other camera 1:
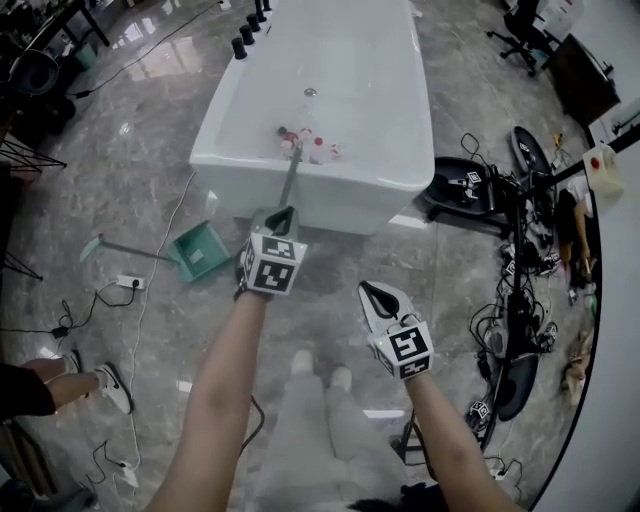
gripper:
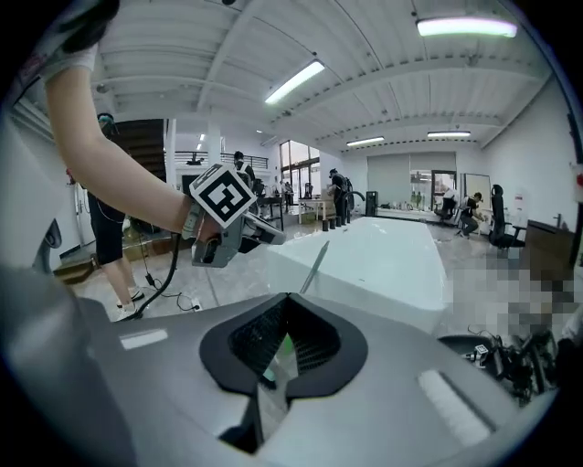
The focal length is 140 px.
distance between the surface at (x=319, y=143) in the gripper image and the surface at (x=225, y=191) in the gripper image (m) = 5.12
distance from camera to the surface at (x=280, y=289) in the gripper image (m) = 0.63
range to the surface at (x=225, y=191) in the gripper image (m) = 0.17
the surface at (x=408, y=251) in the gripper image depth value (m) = 0.54
